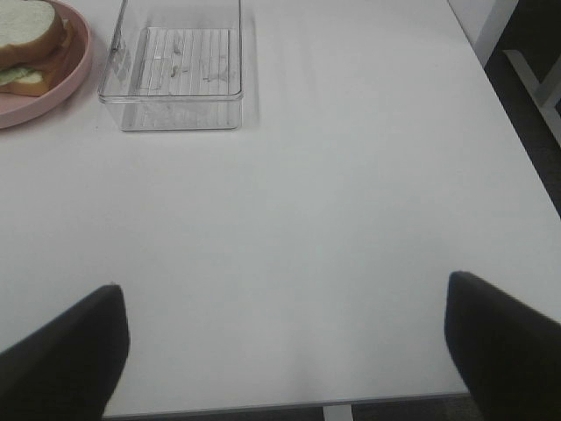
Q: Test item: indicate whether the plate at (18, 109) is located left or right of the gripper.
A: left
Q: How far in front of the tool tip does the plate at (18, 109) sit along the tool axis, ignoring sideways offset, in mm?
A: 327mm
